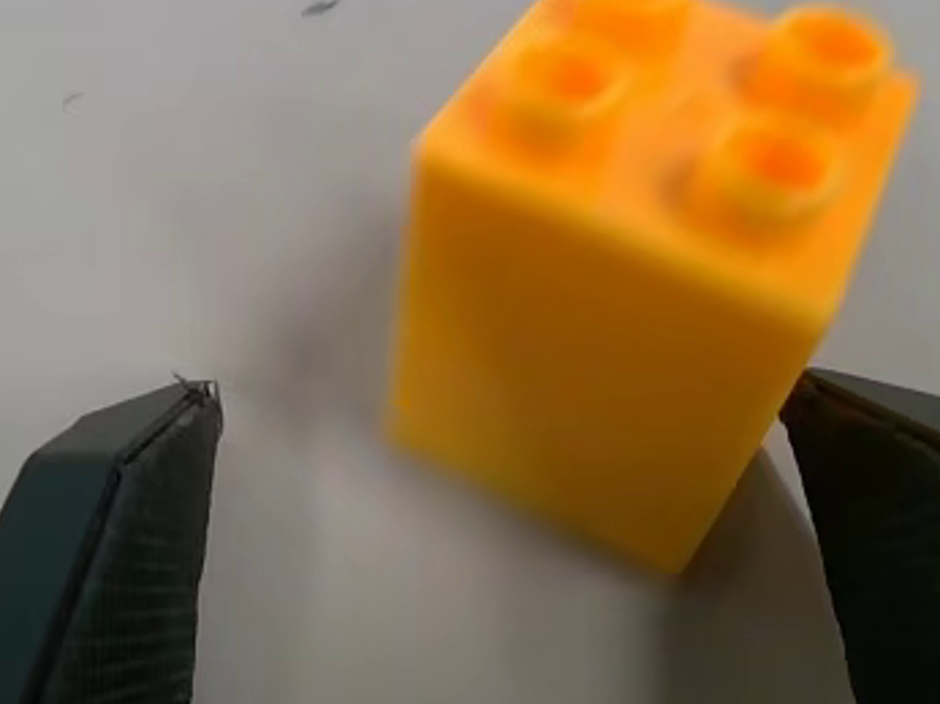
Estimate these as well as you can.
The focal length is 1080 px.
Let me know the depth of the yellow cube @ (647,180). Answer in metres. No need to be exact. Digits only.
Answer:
0.08
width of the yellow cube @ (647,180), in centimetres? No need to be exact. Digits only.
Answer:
3
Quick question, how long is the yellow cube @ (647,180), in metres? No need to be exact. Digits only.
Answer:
0.05
